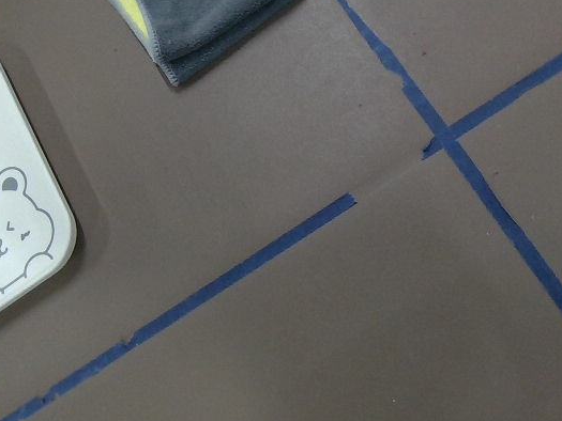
depth at the spot at pixel (230,268):
35 cm
depth at the spot at pixel (39,162):
40 cm
depth at the spot at pixel (542,185):
30 cm
depth at the spot at pixel (264,229):
35 cm
depth at the spot at pixel (522,109):
31 cm
depth at the spot at pixel (125,151):
39 cm
the spot at pixel (124,325) range from camera:
36 cm
